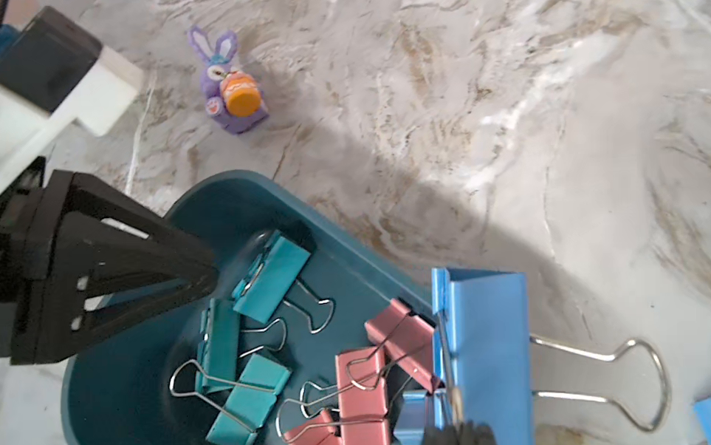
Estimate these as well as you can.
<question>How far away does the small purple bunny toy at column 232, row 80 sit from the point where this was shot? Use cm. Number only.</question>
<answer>39.3</answer>
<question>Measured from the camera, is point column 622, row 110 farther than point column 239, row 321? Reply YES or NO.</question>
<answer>NO</answer>
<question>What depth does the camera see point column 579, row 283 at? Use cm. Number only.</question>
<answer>27.3</answer>
